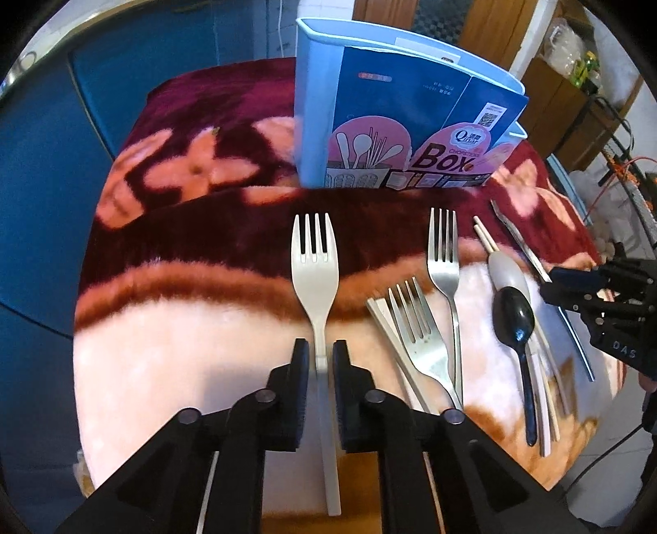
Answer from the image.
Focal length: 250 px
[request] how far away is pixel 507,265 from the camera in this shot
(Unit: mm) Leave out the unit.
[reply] 145
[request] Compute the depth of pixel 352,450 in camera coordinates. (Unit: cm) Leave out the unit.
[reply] 6.3
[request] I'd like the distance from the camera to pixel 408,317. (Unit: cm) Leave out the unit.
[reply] 13.4
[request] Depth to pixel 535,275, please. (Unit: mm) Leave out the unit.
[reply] 159
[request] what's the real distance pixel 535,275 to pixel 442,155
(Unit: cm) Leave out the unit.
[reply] 12.9
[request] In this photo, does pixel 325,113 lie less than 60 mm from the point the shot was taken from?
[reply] No
